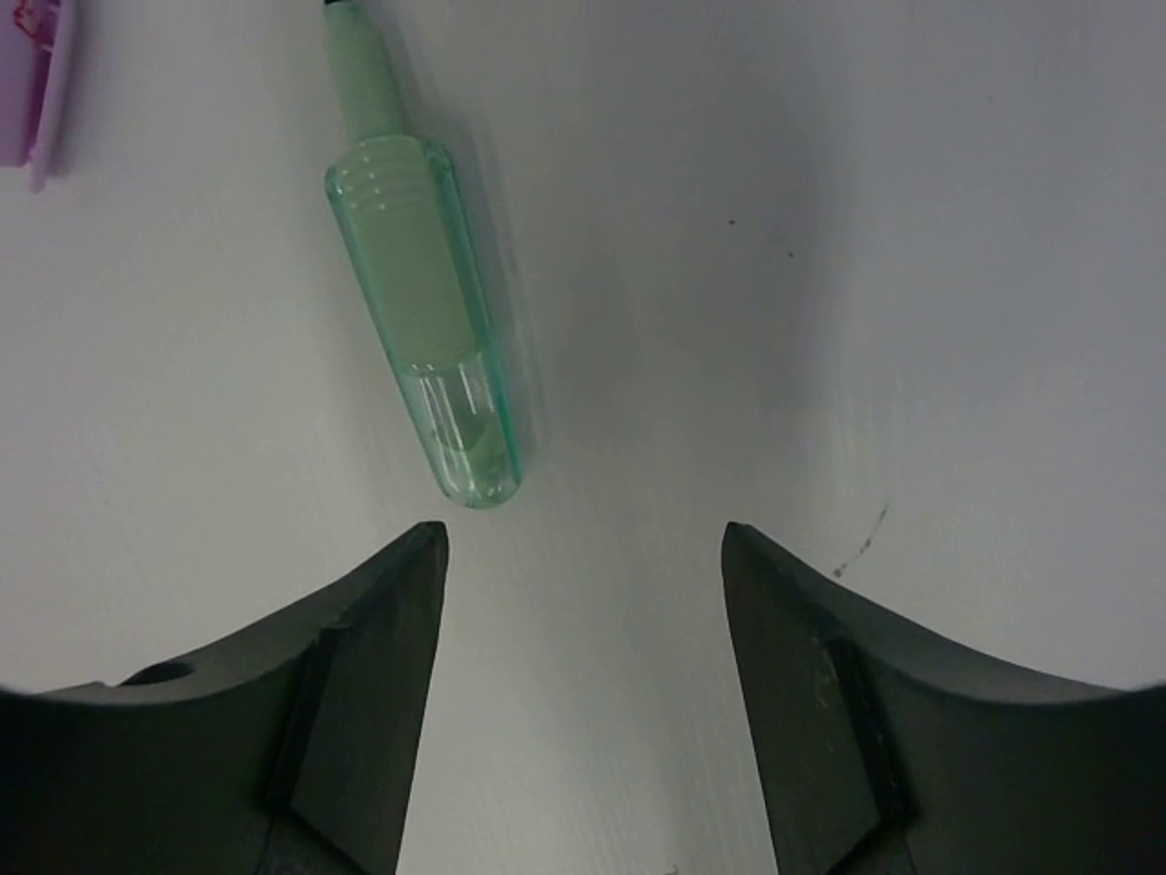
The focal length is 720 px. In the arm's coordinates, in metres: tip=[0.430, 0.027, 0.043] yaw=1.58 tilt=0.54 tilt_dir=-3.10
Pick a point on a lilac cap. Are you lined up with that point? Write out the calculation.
Lilac cap: pixel (39, 90)
Going straight down, the gripper lands at: (586, 477)
Offset right in the image ≈ -0.108 m
Offset up in the image ≈ 0.089 m
Image right, in the arm's axes = (cos(yaw), sin(yaw)) = (cos(1.58), sin(1.58)) = (-0.009, 1.000)
Image up, in the arm's axes = (-sin(yaw), cos(yaw)) = (-1.000, -0.009)
Move = offset right × image right + offset up × image up = -0.108 × (-0.009, 1.000) + 0.089 × (-1.000, -0.009) = (-0.088, -0.109) m
Goal = tip + move = (0.430, 0.027) + (-0.088, -0.109) = (0.342, -0.082) m
Distance to move = √((-0.088)² + (-0.109)²) = 0.140 m
Lined up (within 0.02 m)? 0.140 ≥ 0.02, so no
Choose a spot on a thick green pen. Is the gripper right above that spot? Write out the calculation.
Thick green pen: pixel (394, 199)
Going straight down, the gripper lands at: (586, 477)
Offset right in the image ≈ -0.038 m
Offset up in the image ≈ 0.067 m
Image right, in the arm's axes = (cos(yaw), sin(yaw)) = (cos(1.58), sin(1.58)) = (-0.009, 1.000)
Image up, in the arm's axes = (-sin(yaw), cos(yaw)) = (-1.000, -0.009)
Move = offset right × image right + offset up × image up = -0.038 × (-0.009, 1.000) + 0.067 × (-1.000, -0.009) = (-0.067, -0.039) m
Goal = tip + move = (0.430, 0.027) + (-0.067, -0.039) = (0.363, -0.012) m
Distance to move = √((-0.067)² + (-0.039)²) = 0.078 m
Lined up (within 0.02 m)? 0.078 ≥ 0.02, so no
